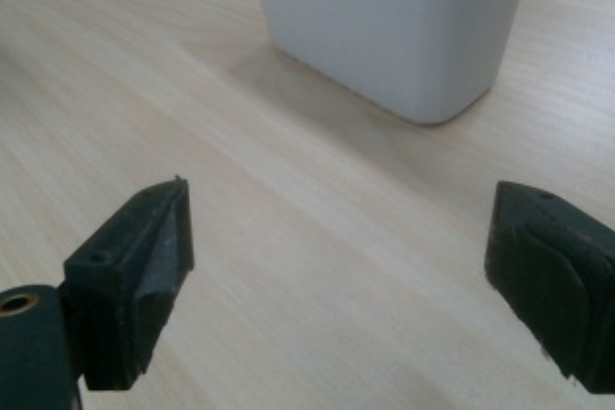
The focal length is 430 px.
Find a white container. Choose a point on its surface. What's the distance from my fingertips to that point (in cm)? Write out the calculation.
Where the fingertips would meet: at (333, 200), depth ≈ 11.2 cm
White container: at (391, 12), depth ≈ 18.1 cm
Forward = object depth - fingertip depth = 18.1 - 11.2 = 6.9 cm
Right of the fingertips ≈ 3.0 cm
Down from the fingertips ≈ -7.6 cm
Total distance = sqrt(forward^2 + right^2 + down^2) = sqrt(6.9^2 + 3.0^2 + (-7.6)^2) = 10.7 cm
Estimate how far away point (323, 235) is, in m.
0.19
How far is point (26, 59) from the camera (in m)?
0.32
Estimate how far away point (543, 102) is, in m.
0.22
